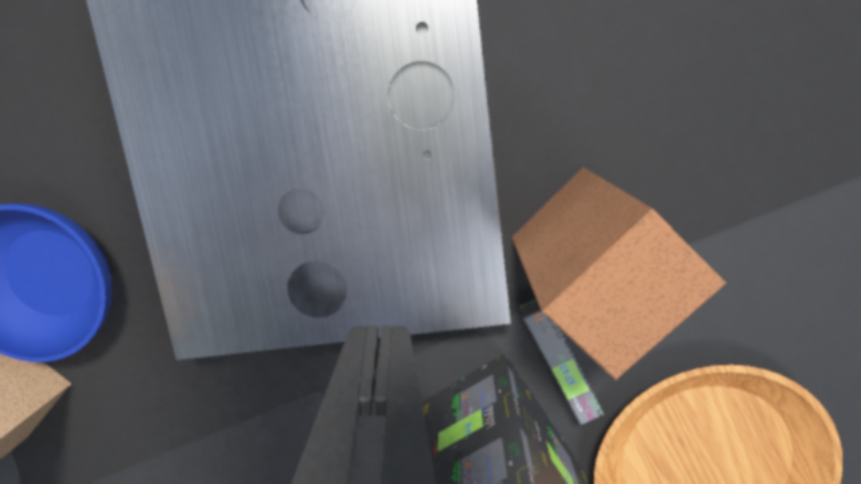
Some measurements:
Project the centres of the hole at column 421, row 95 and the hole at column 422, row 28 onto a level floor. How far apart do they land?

about 0.03 m

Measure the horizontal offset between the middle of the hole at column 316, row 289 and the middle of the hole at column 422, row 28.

about 0.13 m

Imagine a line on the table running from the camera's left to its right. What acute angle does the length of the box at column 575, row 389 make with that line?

about 61 degrees

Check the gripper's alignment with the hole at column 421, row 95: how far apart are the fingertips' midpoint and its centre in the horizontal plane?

about 0.05 m

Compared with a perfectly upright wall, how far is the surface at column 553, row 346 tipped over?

about 90 degrees

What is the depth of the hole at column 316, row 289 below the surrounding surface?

about 0.02 m

